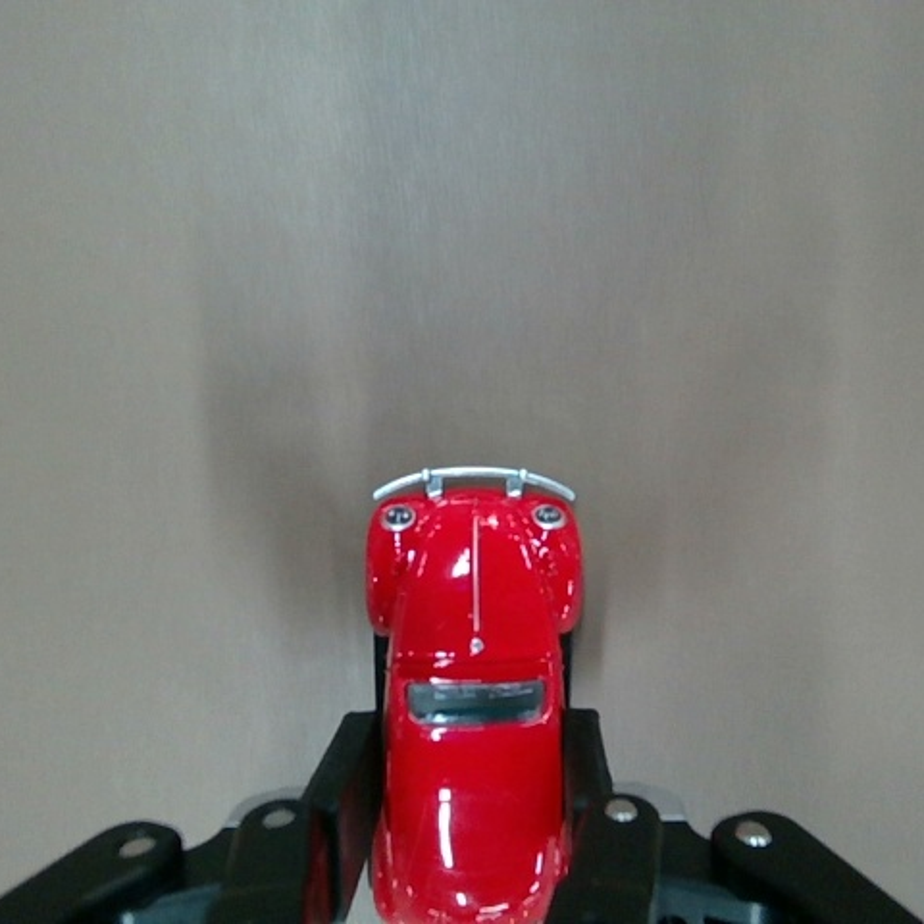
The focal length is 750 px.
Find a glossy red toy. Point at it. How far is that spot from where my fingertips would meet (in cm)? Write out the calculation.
Where the fingertips would meet: pixel (471, 752), depth ≈ 16.4 cm
Glossy red toy: pixel (470, 563), depth ≈ 13.9 cm
Forward = object depth - fingertip depth = 13.9 - 16.4 = -2.5 cm
Right of the fingertips ≈ 0.2 cm
Down from the fingertips ≈ -4.5 cm
Distance = sqrt(forward^2 + right^2 + down^2) = sqrt((-2.5)^2 + 0.2^2 + (-4.5)^2) = 5.2 cm
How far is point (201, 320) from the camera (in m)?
0.163
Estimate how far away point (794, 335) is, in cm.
17.1
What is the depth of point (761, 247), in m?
0.168
